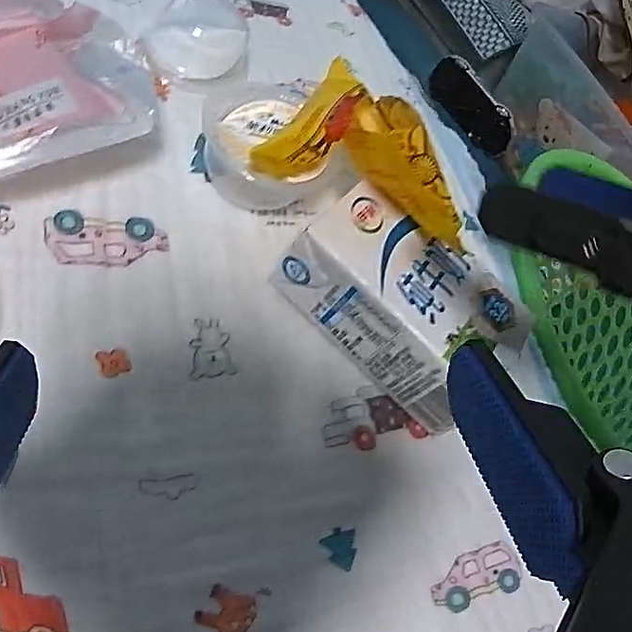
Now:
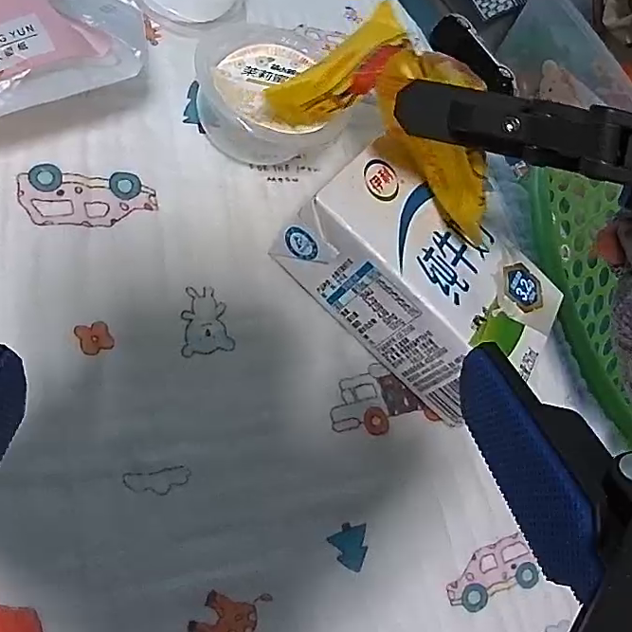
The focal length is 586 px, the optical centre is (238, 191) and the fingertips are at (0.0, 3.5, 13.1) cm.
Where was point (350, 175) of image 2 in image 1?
[338, 211]
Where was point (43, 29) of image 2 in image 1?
[66, 91]
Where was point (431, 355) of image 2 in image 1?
[411, 369]
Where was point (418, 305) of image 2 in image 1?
[398, 324]
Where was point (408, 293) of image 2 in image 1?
[389, 314]
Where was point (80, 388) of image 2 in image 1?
[100, 405]
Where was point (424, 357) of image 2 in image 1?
[404, 370]
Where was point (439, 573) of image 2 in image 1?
[423, 575]
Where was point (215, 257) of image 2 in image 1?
[220, 291]
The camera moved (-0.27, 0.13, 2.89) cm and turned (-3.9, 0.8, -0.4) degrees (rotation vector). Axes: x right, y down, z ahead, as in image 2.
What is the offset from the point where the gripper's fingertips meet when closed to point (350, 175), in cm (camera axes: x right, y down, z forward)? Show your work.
In image 1: (338, 211)
Lens distortion: small
Without the rotation = (338, 211) rotated by (3.9, -0.8, 0.4) degrees = (330, 172)
Parallax in x = 330 - 350 = -20 px
Pixels from centre = 330 - 238 = 92 px
Depth = (focal length × move right - pixels from centre × move ahead) / parallax = (586 × (-0.27) - 92 × 2.89) / (-20) = (-158.22 - 265.88) / (-20) = -424.1 / (-20) = 21.2 cm
Right of the camera = (x - centre x) × depth / focal length = (350 - 238) × 21.2 / 586 = 4.1 cm
Down from the camera = (y - centre y) × depth / focal length = (175 - 191) × 21.2 / 586 = -0.6 cm
Offset = (right, down, depth) - fingertips = (4.1, -0.6, 21.2) - (0.0, 3.5, 13.1) = (4.1, -4.1, 8.1) cm
Between the fingers? no
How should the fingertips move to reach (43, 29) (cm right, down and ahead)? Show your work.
In image 1: (66, 91)
Lens distortion: too large to triangulate
Estimated depth ≈ 19.3 cm
Right of the camera ≈ -6.9 cm
Down from the camera ≈ -5.7 cm
Offset = (right, down, depth) - fingertips = (-6.9, -5.7, 19.3) - (0.0, 3.5, 13.1) = (-6.9, -9.2, 6.2) cm
Between the fingers? no
